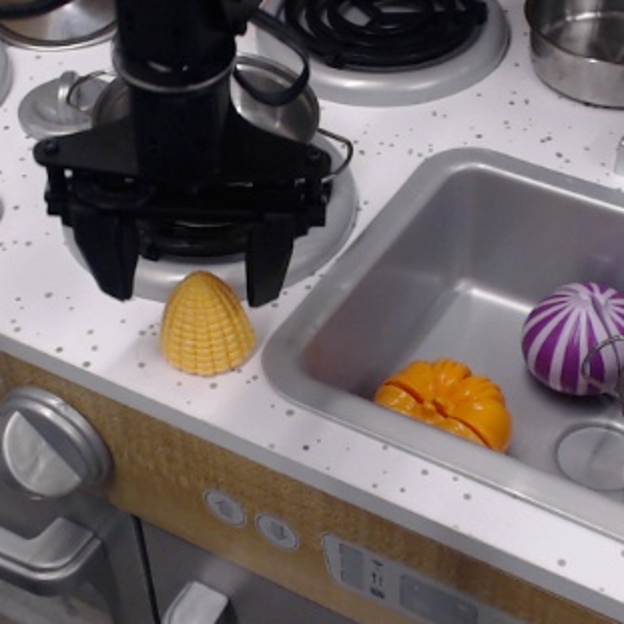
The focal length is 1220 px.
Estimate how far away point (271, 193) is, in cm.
43.2
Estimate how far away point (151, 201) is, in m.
0.437
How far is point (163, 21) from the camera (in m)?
0.370
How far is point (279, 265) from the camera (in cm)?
44.8
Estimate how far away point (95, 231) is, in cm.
43.5
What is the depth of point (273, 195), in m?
0.433
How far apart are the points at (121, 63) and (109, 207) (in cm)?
6.4
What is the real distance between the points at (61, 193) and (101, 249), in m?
0.024
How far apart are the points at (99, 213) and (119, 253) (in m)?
0.025
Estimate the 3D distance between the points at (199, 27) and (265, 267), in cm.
10.5
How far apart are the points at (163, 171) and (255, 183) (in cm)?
4.3
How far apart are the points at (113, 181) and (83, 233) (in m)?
0.022
